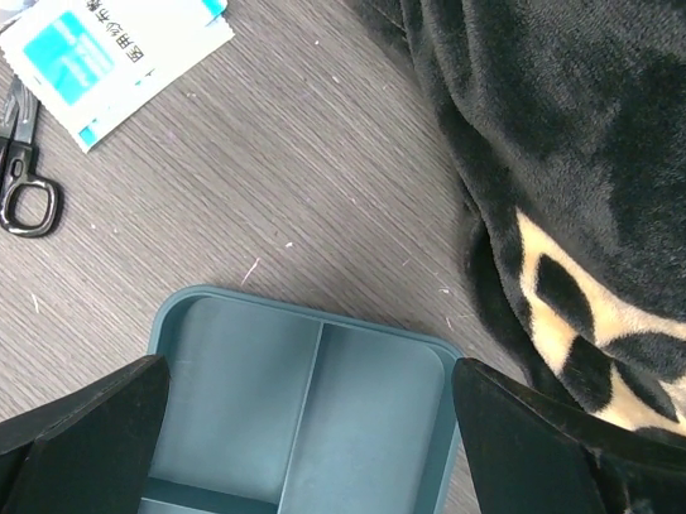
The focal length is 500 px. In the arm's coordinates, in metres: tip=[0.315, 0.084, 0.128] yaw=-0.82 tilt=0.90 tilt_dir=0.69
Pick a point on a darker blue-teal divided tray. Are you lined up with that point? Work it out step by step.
Darker blue-teal divided tray: pixel (310, 438)
Going straight down, the gripper lands at: (297, 346)
Offset right in the image ≈ 0.007 m
Offset up in the image ≈ -0.050 m
Image right, in the arm's axes = (cos(yaw), sin(yaw)) = (cos(-0.82), sin(-0.82)) = (0.682, -0.731)
Image up, in the arm's axes = (-sin(yaw), cos(yaw)) = (0.731, 0.682)
Move = offset right × image right + offset up × image up = 0.007 × (0.682, -0.731) + (-0.050) × (0.731, 0.682) = (-0.032, -0.039) m
Goal = tip + move = (0.315, 0.084) + (-0.032, -0.039) = (0.283, 0.045) m
Length of the move = √((-0.032)² + (-0.039)²) = 0.050 m
Lined up (within 0.02 m)? 0.050 ≥ 0.02, so no
